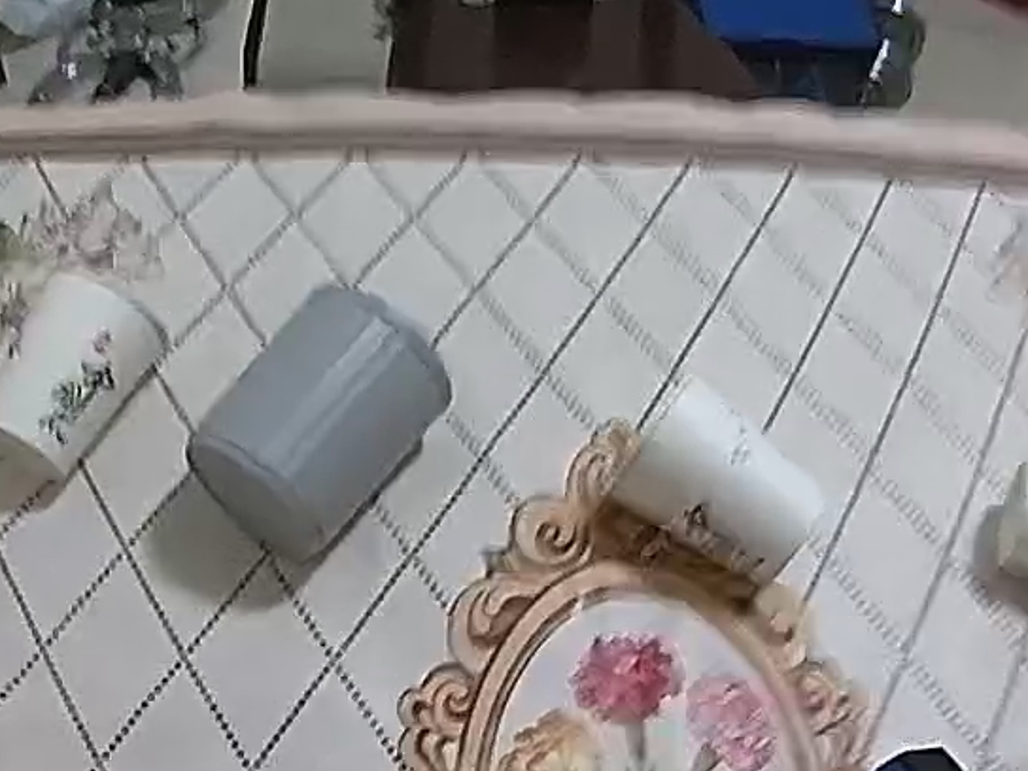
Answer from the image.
If this photo were flipped left-to-right, would the white cup at column 80, row 358 appear to the left or right of the grey cup at column 331, row 409?
1. right
2. left
1. right
If the white cup at column 80, row 358 were shoved to the left across the picture, would it head toward the middle or the edge?
1. the middle
2. the edge
2. the edge
